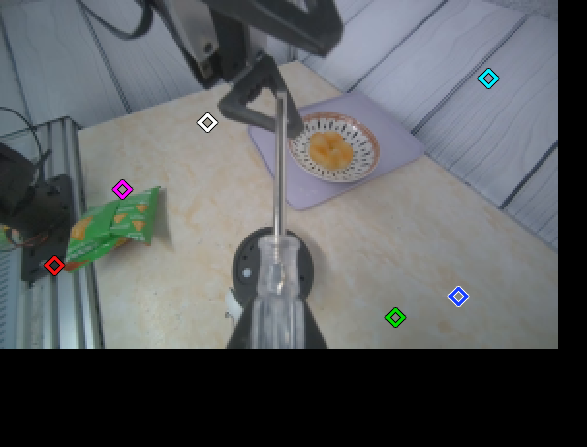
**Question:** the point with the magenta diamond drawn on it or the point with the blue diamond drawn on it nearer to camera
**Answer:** point with the blue diamond drawn on it

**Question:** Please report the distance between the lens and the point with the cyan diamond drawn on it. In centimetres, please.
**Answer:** 36.4

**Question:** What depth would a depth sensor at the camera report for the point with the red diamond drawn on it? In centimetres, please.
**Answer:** 30.2

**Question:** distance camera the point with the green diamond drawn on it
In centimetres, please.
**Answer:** 29.0

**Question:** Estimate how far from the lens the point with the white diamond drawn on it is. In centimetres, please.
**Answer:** 50.4

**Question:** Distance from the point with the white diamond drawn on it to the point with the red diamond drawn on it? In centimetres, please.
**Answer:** 37.4

